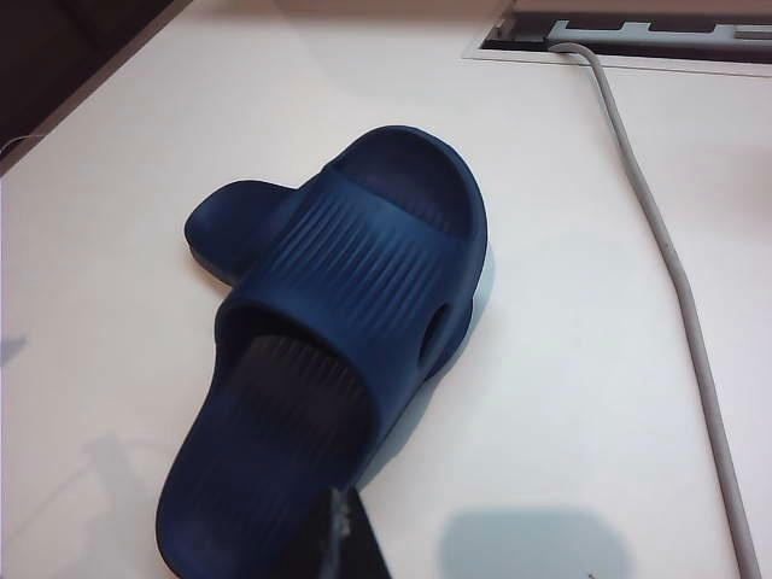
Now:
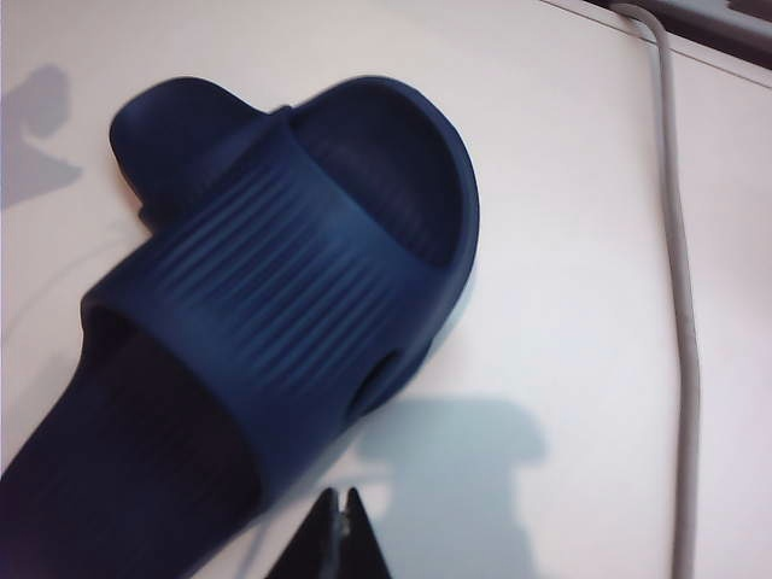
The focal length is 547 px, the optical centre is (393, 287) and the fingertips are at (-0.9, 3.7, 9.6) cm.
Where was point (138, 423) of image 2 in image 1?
[267, 408]
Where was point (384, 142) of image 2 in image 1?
[401, 166]
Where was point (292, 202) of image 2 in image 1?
[350, 211]
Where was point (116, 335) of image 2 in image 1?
[238, 346]
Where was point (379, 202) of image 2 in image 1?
[408, 205]
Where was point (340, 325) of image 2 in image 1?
[401, 286]
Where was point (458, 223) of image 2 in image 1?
[468, 205]
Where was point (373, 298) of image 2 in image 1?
[420, 264]
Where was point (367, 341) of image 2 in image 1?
[422, 297]
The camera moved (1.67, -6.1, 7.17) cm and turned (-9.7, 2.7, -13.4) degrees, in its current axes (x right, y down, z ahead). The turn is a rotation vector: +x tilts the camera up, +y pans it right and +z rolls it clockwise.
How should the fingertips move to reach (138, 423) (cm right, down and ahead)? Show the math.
Match in image 1: (267, 408)
Lens distortion: small
Without the rotation = (267, 408) rotated by (9.7, -2.7, 13.4) degrees = (228, 280)
Disparity in y = 280 - 423 = -143 px
Pixels from centre = 280 - 287 = -7 px
Depth = (focal length * move down - pixels from centre * move ahead) / disparity = (547 * (-6.1) - (-7) * 7.17) / (-143) = (-3336.7 - (-50.19)) / (-143) = -3286.51 / (-143) = 23.0 cm
Right of the camera = (x - centre x) * depth / focal length = (138 - 393) * 23.0 / 547 = -10.7 cm
Down from the camera = (y - centre y) * depth / focal length = (423 - 287) * 23.0 / 547 = 5.7 cm
Offset = (right, down, depth) - fingertips = (-10.7, 5.7, 23.0) - (-0.9, 3.7, 9.6) = (-9.8, 2.0, 13.4) cm
Would the fingertips close on that exact spot? no
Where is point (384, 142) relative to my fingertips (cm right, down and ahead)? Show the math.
Match in image 1: (401, 166)
Lens distortion: small
Without the rotation = (401, 166) rotated by (9.7, -2.7, 13.4) degrees = (416, 68)
Disparity in y = 68 - 142 = -74 px
Pixels from centre = 68 - 287 = -219 px
Depth = (focal length * move down - pixels from centre * move ahead) / disparity = (547 * (-6.1) - (-219) * 7.17) / (-74) = (-3336.7 - (-1570.23)) / (-74) = -1766.47 / (-74) = 23.9 cm
Right of the camera = (x - centre x) * depth / focal length = (384 - 393) * 23.9 / 547 = -0.4 cm
Down from the camera = (y - centre y) * depth / focal length = (142 - 287) * 23.9 / 547 = -6.3 cm
Offset = (right, down, depth) - fingertips = (-0.4, -6.3, 23.9) - (-0.9, 3.7, 9.6) = (0.5, -10.0, 14.3) cm
Would the fingertips close on that exact spot? no
